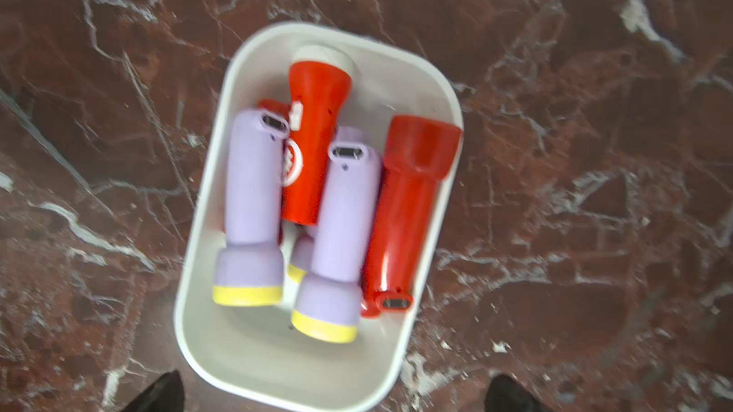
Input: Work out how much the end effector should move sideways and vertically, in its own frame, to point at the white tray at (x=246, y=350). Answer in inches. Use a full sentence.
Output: To center the white tray at (x=246, y=350) on the tool axis, the gripper moves 2.9 inches to the left and 4.9 inches down.
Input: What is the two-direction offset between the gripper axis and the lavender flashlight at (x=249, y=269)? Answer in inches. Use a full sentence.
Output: To line the gripper up with the lavender flashlight at (x=249, y=269) in its own frame, it should move 2.1 inches to the left and 1.1 inches down.
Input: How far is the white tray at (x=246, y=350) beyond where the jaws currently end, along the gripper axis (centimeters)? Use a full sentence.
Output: Depth-wise, along the approach, the white tray at (x=246, y=350) lies in front of the fingers by 11.9 centimeters.
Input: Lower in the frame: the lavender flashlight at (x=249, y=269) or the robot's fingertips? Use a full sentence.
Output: The robot's fingertips are lower in the frame.
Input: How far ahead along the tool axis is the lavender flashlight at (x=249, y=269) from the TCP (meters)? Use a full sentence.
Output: For the fingertips to be even with the lavender flashlight at (x=249, y=269), the arm must advance 0.092 meters.
